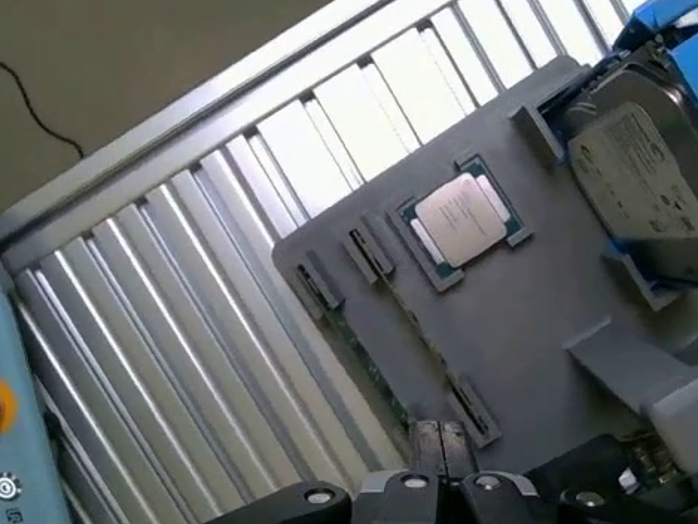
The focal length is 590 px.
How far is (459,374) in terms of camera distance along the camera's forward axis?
339 mm

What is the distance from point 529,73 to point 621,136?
115mm

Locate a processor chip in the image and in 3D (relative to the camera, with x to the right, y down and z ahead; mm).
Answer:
(462, 221), at (62, -22, 319)

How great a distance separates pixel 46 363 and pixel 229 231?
14.5cm

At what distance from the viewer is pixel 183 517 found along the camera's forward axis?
0.375 m

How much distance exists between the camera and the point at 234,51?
1.222 m

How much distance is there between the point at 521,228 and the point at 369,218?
0.282 feet

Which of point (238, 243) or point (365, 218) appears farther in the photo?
point (238, 243)

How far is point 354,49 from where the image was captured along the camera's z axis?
1.125 feet

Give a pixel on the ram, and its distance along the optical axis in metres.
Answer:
(371, 371), 0.335 metres

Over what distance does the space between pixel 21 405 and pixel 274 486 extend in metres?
0.152

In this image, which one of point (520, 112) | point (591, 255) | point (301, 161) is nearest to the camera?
point (520, 112)

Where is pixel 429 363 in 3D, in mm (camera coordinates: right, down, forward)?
(47, 60, 341)

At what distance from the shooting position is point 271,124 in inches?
13.87

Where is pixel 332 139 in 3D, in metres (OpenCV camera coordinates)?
(-0.009, -0.073, 0.350)

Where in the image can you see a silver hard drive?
(676, 185)

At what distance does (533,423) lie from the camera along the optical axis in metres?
0.335

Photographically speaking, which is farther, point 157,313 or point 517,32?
point 157,313

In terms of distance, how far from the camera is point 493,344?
1.103 ft

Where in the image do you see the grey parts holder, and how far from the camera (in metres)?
(542, 311), 0.332 metres

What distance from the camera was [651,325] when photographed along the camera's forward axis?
324 millimetres
